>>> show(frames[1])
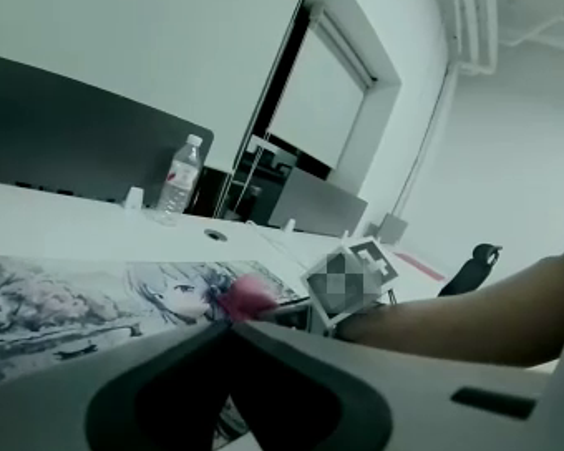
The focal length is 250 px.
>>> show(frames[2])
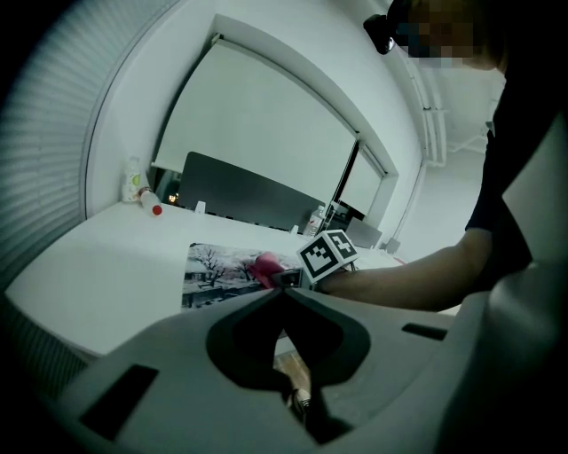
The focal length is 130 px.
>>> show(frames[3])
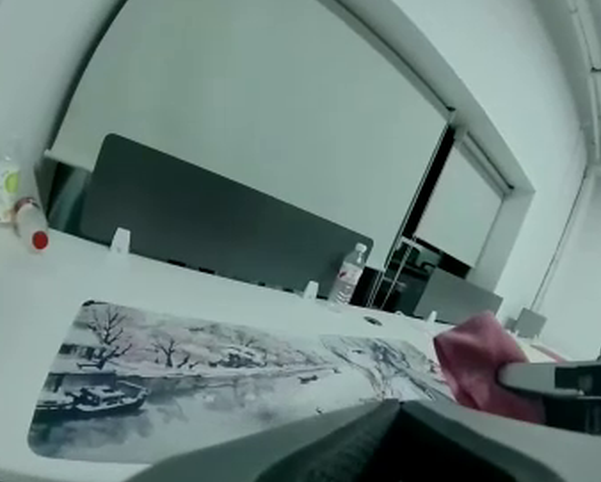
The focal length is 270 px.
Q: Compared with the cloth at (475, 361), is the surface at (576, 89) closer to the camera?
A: No
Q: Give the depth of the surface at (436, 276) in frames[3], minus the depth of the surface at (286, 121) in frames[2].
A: 33.8 cm
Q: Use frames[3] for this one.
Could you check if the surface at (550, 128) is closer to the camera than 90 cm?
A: No
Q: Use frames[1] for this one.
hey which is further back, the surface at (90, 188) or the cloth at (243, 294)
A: The surface at (90, 188)
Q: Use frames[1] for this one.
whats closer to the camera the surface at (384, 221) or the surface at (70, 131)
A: The surface at (70, 131)
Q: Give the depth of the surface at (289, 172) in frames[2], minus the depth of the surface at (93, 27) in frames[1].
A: 46.1 cm
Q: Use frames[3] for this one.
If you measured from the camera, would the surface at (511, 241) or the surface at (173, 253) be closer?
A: The surface at (173, 253)
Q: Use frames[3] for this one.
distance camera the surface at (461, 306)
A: Approx. 118.0 cm
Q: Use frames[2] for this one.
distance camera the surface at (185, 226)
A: Approx. 40.8 cm
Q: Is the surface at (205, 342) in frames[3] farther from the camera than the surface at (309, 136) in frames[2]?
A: No
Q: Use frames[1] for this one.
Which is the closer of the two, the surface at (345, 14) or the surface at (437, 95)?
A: The surface at (345, 14)
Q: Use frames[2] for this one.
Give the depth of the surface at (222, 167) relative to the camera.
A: Approx. 51.8 cm
